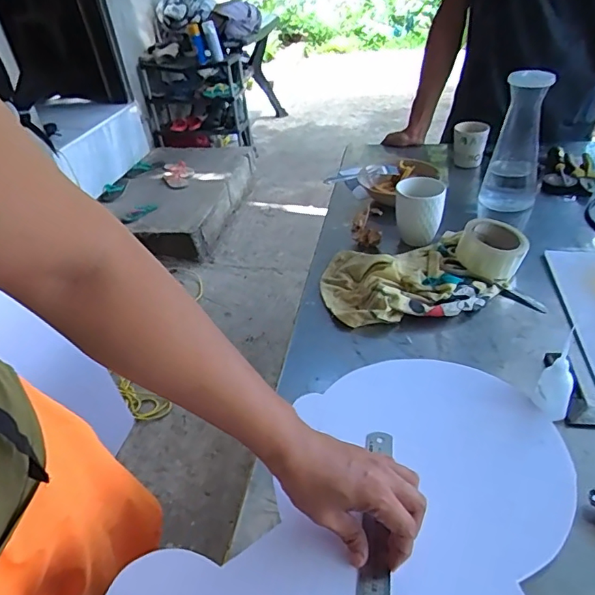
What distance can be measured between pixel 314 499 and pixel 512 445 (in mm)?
248

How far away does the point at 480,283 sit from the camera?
2.494 ft

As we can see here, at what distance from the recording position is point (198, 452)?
1463mm

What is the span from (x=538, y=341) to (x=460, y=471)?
10.15 inches

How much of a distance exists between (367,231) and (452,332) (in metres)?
0.265

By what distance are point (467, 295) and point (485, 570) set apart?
393 mm

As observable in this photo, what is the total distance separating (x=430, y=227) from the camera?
0.870 meters

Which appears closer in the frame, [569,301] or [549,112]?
[569,301]

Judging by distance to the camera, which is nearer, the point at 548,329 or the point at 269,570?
the point at 269,570

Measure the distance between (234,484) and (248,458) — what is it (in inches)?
3.12

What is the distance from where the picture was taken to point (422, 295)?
2.429ft

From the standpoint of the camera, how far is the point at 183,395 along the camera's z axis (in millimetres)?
400

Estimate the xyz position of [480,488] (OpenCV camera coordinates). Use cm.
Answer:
(18.5, 19.4, 49.8)

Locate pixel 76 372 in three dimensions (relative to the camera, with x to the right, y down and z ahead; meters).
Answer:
(-0.440, 0.149, 0.981)

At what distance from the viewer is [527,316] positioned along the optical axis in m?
0.730

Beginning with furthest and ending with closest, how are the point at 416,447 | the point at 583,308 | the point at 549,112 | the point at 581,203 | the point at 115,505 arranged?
the point at 549,112
the point at 581,203
the point at 583,308
the point at 115,505
the point at 416,447

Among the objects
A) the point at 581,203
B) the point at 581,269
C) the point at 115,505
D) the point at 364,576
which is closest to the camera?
the point at 364,576

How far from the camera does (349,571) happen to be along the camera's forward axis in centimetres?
44.4

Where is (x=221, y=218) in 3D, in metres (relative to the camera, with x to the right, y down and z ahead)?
(-0.390, -0.407, 2.519)

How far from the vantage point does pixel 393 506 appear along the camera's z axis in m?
0.418

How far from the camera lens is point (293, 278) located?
2156 millimetres

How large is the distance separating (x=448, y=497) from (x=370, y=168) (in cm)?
72.9

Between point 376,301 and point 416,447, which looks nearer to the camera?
point 416,447
